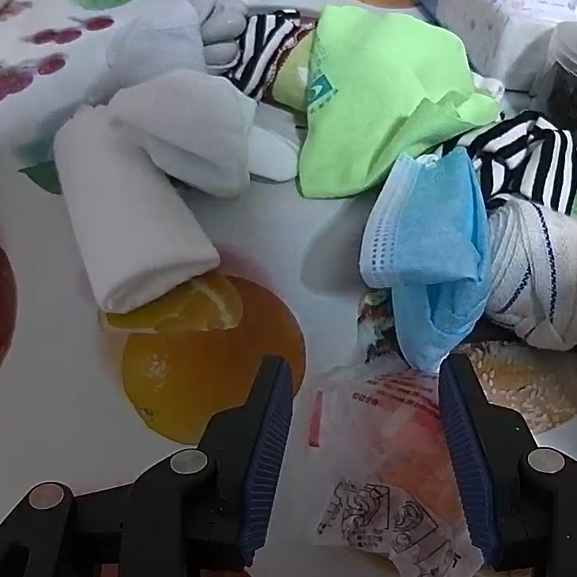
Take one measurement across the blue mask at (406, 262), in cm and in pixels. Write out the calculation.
Physical span ~ 3.6 cm
Opposite edges: (359, 266), (490, 257)
Apparent span = sqrt((490 - 359)**2 + (266 - 257)**2) = 131 px
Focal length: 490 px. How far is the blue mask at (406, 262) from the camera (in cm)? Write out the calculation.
Distance from the camera = focal length * physical span / apparent span = 490 * 3.6 / 131 = 13.5 cm
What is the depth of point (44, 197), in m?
0.187
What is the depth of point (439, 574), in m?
0.106
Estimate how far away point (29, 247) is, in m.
0.171
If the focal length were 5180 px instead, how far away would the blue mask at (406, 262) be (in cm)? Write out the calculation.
Distance from the camera = focal length * physical span / apparent span = 5180 * 3.6 / 131 = 142.4 cm
